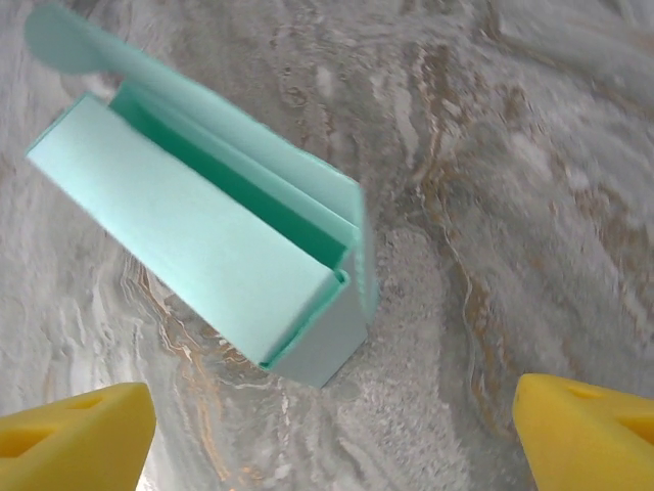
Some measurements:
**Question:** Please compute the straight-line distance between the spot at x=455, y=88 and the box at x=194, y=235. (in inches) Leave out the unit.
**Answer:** 9.0

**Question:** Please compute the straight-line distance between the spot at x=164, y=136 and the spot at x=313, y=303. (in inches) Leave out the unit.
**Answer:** 4.8

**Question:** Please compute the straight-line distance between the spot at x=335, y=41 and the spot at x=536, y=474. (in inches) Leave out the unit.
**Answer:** 12.7

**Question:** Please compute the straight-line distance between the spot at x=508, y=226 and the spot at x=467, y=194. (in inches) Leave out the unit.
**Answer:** 1.2

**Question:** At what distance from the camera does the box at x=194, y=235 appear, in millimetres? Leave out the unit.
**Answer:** 144

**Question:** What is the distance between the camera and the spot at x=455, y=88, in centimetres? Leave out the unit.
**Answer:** 28.7

